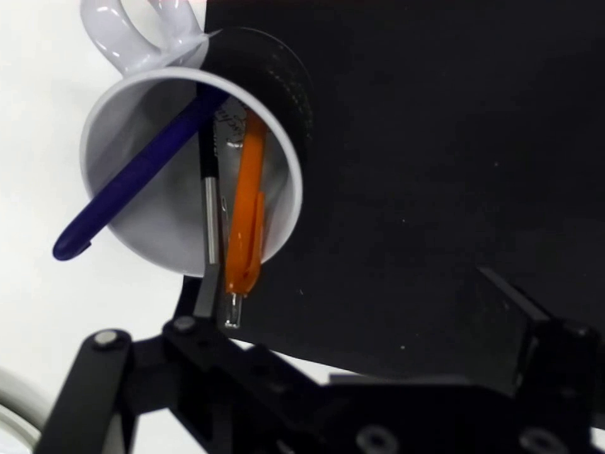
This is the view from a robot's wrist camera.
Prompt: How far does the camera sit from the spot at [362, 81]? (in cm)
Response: Approx. 23.4 centimetres

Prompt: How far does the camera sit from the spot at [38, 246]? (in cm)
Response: Approx. 31.7 centimetres

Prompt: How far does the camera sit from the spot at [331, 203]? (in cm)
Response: Approx. 27.5 centimetres

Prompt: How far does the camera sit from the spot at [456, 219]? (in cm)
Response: Approx. 27.4 centimetres

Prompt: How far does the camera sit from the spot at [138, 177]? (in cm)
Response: Approx. 16.7 centimetres

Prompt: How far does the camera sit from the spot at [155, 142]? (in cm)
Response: Approx. 17.7 centimetres

